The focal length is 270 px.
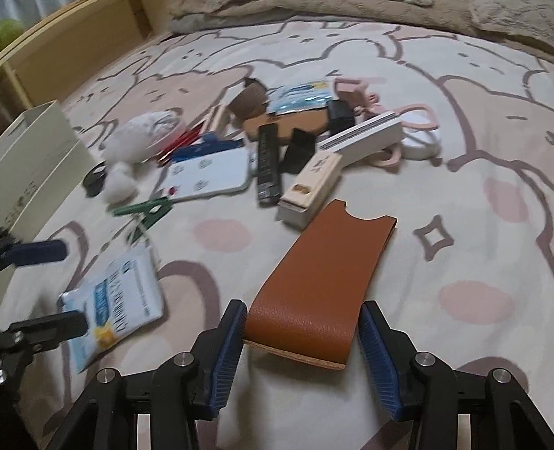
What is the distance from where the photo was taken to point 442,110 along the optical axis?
0.236 metres

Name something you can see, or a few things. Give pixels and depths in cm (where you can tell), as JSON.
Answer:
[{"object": "box", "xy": [22, 163]}, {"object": "pouch", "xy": [319, 283], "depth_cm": 12.3}]

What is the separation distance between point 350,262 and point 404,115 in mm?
148

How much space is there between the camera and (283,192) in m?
0.197

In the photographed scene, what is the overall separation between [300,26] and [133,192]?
56.8 cm

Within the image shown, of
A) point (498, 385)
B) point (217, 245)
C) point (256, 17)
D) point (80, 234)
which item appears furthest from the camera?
point (256, 17)

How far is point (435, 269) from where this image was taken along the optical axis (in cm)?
13.8

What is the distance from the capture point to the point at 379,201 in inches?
7.06

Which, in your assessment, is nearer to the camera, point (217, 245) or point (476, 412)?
point (476, 412)

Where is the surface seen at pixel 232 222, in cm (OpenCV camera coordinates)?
(-3.2, -0.2, 19.6)

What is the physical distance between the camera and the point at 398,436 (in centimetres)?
8.9

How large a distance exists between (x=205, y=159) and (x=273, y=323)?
17.1cm

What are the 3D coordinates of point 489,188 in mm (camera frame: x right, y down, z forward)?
(162, -30, 164)

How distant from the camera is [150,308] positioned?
15.7 centimetres

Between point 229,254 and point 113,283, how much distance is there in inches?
3.82

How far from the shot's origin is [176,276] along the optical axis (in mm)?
177

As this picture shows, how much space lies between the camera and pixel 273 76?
365 mm

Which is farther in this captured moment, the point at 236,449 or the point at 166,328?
the point at 166,328
